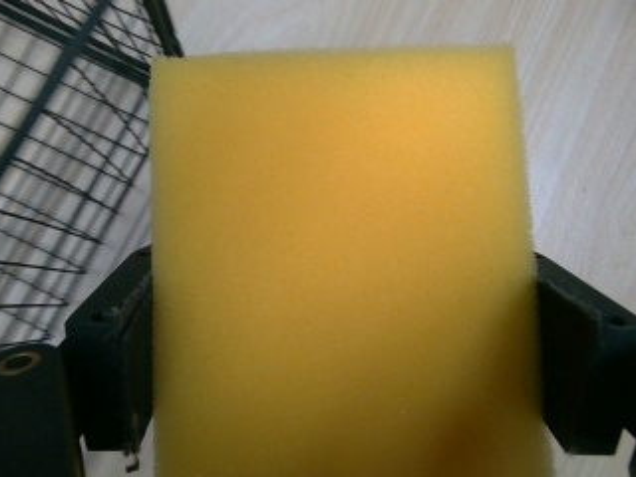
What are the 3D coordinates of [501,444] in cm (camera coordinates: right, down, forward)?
(3.2, 3.6, 7.7)

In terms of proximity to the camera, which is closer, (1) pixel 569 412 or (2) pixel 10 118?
(1) pixel 569 412

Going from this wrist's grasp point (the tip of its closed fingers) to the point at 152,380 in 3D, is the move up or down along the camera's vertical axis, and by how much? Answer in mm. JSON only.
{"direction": "down", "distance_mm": 18}

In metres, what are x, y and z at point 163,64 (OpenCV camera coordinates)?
(-0.027, -0.031, 0.074)

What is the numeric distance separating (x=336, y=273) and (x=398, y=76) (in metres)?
0.036

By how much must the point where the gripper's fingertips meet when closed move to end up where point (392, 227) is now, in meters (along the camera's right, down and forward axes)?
(0.010, -0.009, -0.038)

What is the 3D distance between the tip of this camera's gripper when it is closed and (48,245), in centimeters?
12.1

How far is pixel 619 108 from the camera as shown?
0.197 meters

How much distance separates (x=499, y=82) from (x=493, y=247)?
0.098 ft

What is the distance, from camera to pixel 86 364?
6.3 cm

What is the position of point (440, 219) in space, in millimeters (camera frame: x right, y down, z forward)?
(21, -3, 77)

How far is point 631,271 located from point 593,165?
0.047 metres

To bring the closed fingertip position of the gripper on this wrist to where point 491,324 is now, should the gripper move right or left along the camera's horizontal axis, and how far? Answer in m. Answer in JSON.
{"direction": "right", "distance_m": 0.027}

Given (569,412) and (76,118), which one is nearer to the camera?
(569,412)

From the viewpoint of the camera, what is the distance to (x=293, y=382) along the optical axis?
0.240ft

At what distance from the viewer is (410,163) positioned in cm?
7.6

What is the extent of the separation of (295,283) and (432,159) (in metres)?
0.032

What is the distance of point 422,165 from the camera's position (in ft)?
0.252

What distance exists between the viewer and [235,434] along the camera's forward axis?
0.072 meters

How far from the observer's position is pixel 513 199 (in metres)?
0.079

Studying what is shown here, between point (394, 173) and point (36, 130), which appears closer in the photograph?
point (394, 173)

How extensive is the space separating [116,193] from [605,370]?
16.7 centimetres

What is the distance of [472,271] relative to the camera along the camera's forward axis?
7.7 centimetres

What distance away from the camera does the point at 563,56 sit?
7.78 inches

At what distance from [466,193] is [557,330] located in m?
0.028
